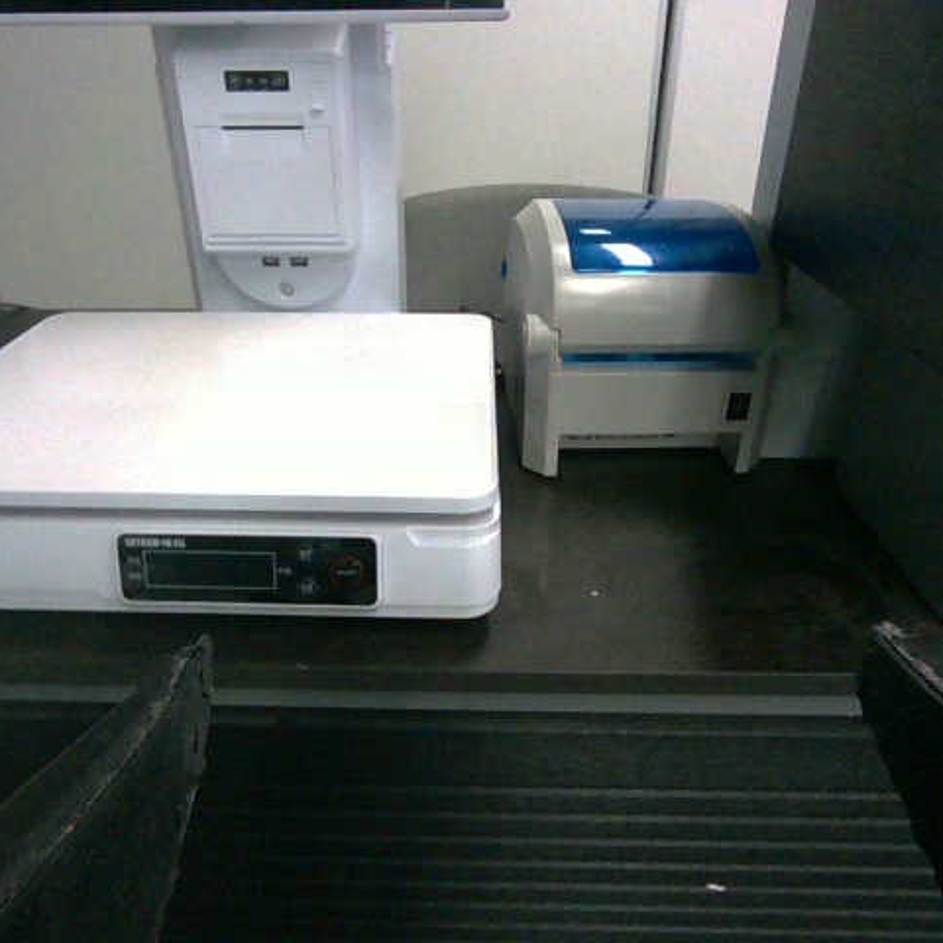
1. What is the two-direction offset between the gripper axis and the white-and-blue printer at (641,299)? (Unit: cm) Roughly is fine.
Right: 11 centimetres; down: 8 centimetres.
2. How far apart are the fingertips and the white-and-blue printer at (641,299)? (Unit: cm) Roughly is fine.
Roughly 45 centimetres.
